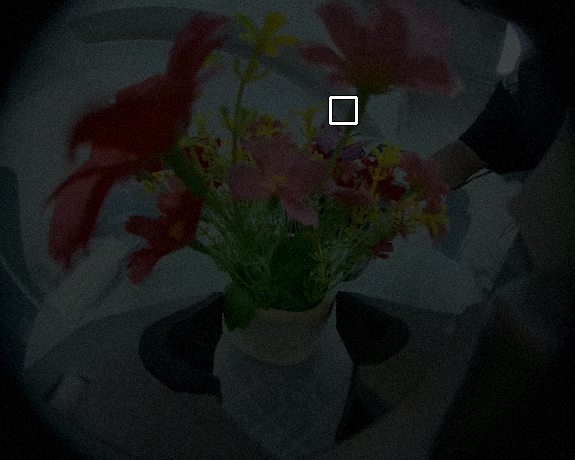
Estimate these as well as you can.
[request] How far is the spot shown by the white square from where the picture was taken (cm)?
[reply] approximately 85.3 cm
